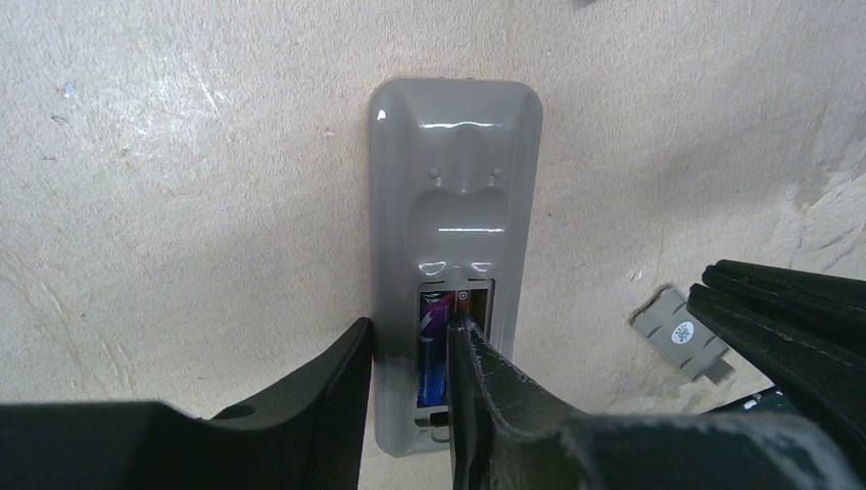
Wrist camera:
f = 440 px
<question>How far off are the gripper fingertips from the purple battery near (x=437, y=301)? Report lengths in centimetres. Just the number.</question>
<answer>1.9</answer>
